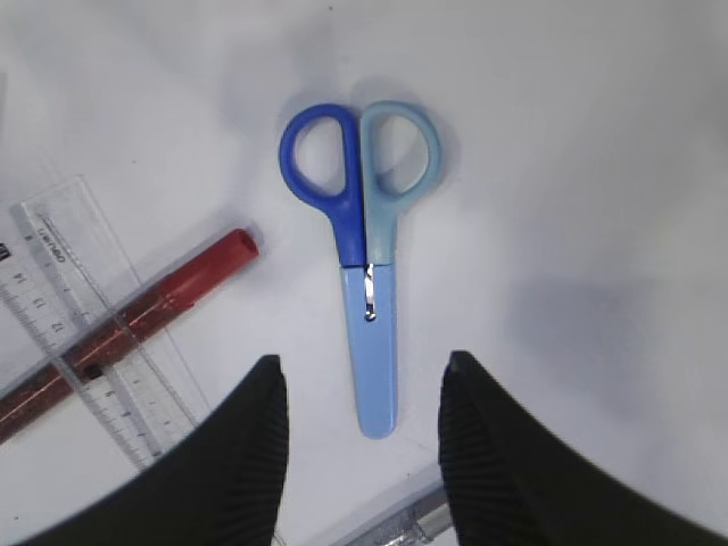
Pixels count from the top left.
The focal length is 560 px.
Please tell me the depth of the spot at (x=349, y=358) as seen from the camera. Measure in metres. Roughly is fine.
About 0.21 metres.
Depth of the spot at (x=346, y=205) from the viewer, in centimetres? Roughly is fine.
About 19 centimetres.
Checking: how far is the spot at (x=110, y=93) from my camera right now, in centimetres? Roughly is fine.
About 19 centimetres.
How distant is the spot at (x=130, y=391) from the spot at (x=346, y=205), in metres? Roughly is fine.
About 0.11 metres.
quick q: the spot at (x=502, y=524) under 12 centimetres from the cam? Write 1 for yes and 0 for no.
1
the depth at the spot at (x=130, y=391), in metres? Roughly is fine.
About 0.21 metres.
